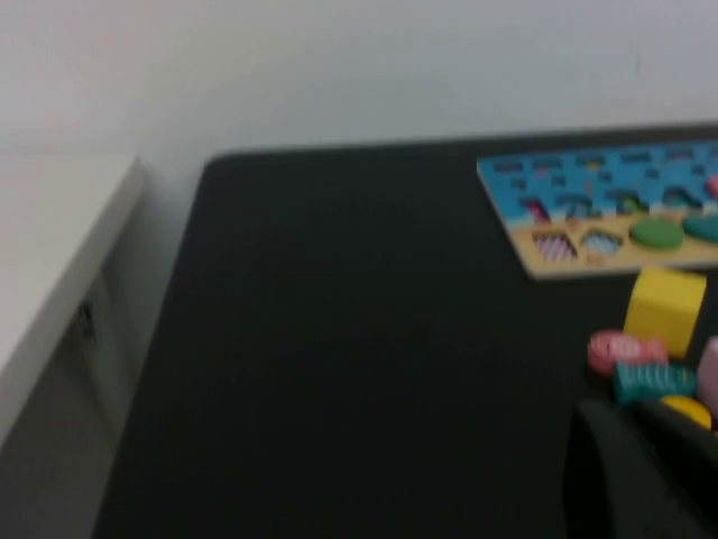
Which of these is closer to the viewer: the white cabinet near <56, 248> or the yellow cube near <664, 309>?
The yellow cube
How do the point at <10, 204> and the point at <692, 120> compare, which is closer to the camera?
The point at <10, 204>
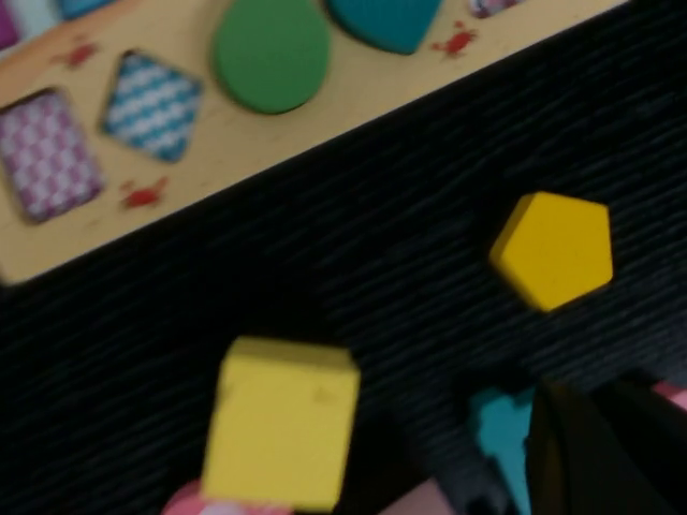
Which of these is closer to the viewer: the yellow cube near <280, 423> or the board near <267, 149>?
The yellow cube
